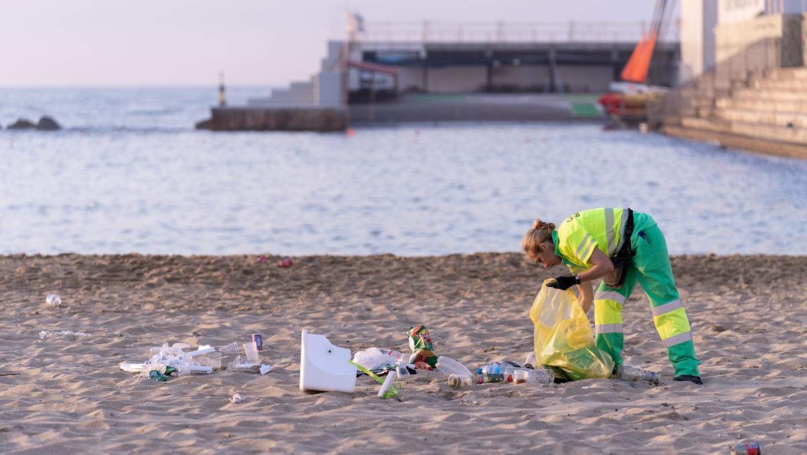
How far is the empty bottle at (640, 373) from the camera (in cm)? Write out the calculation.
Endpoints: (615, 371), (660, 376)
Real size: about 26.2 cm
Size in pixels = sqrt((660 - 615)^2 + (376 - 371)^2) = 45 px
Focal length: about 2110 px
Depth = focal length * real size / size in pixels = 2110 * 26.2 / 45 = 1228.5 cm
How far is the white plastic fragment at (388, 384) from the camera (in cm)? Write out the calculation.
Endpoints: (395, 371), (383, 398)
Real size: about 16.4 cm
Size in pixels = sqrt((395 - 383)^2 + (398 - 371)^2) = 30 px
Depth = focal length * real size / size in pixels = 2110 * 16.4 / 30 = 1153.5 cm
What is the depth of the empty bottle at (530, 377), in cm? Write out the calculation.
Endpoints: (512, 376), (553, 377)
Real size: about 23.7 cm
Size in pixels = sqrt((553 - 512)^2 + (377 - 376)^2) = 41 px
Depth = focal length * real size / size in pixels = 2110 * 23.7 / 41 = 1219.7 cm
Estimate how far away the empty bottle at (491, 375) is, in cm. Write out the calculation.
Endpoints: (476, 374), (505, 372)
Real size: about 17.0 cm
Size in pixels = sqrt((505 - 476)^2 + (374 - 372)^2) = 29 px
Depth = focal length * real size / size in pixels = 2110 * 17.0 / 29 = 1236.9 cm
